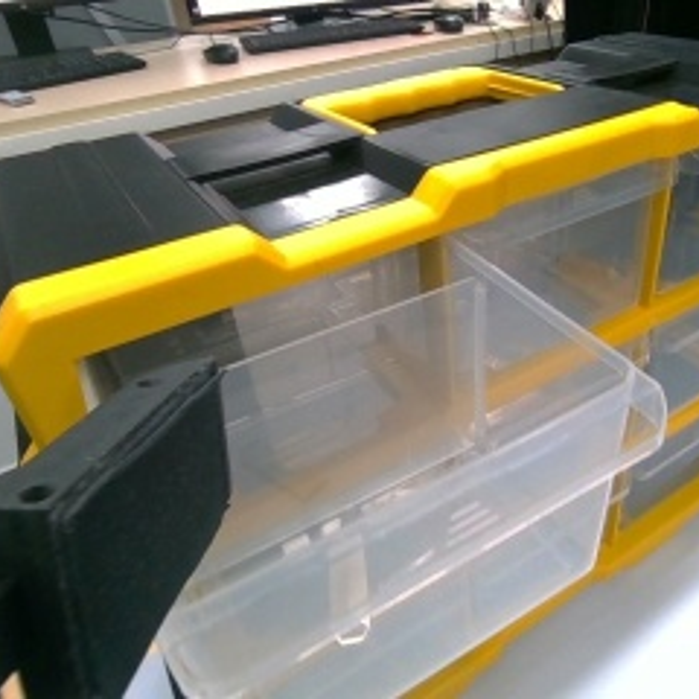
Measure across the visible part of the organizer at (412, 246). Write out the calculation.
True span ≈ 32.6 cm
Edge pixels: (399, 83), (509, 640)
Span in the image = √((509 - 399)² + (640 - 83)²) = 568 px
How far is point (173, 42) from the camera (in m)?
1.547
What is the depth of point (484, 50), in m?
1.392
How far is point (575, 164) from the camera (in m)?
0.235
